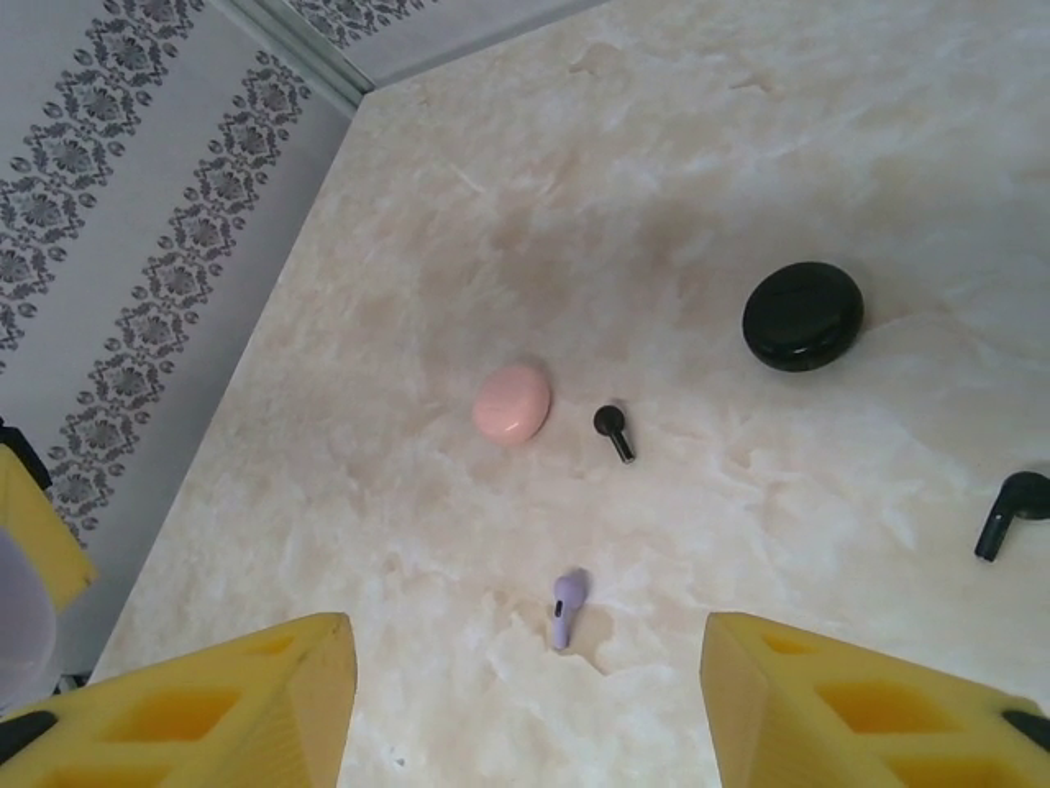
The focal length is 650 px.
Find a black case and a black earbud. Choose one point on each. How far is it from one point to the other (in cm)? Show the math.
Black case: pixel (803, 316), depth ≈ 26.7 cm
Black earbud: pixel (614, 430), depth ≈ 32.0 cm
Gap across the image ≈ 8.7 cm
Depth gap = 32.0 − 26.7 = 5.3 cm
Straight-line distance = √(gap across the image² + depth gap²) = √(8.7² + 5.3²) = 10.2 cm
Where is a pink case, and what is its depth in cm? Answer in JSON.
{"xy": [512, 403], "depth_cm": 36.0}
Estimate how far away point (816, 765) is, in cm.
6.0
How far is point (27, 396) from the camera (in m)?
0.61
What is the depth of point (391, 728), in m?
0.35
